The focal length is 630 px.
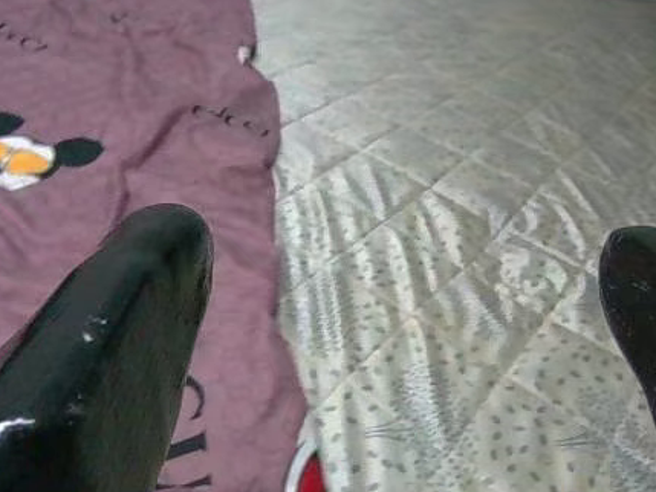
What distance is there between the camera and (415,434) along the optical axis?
0.47m

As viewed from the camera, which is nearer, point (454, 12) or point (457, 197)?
point (457, 197)

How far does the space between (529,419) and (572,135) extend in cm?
50.6

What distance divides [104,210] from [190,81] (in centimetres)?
25.2

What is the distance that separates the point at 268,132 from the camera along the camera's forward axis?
715mm

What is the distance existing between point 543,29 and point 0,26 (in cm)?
92.3

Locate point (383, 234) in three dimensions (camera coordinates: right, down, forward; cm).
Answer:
(5.7, -1.3, 63.4)

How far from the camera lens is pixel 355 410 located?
0.48m

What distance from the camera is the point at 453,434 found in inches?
18.82

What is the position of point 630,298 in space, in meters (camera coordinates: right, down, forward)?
(0.046, 0.008, 0.092)

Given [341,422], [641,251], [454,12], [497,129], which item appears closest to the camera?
[641,251]

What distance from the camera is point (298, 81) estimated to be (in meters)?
0.84

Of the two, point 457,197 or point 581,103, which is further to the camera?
point 581,103

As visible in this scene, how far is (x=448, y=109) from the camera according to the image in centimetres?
84.8

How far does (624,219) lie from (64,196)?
61.6 cm

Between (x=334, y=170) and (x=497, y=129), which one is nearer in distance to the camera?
(x=334, y=170)

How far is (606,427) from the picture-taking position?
19.72 inches

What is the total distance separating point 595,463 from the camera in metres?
0.47

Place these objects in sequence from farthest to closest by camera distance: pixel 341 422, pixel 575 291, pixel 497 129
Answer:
pixel 497 129, pixel 575 291, pixel 341 422

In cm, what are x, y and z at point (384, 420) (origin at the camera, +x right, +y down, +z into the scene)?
(4.4, 13.3, 47.9)

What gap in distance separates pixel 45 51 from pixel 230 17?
26.8 centimetres

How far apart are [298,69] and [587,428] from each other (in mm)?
597

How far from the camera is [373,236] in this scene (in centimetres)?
63.0
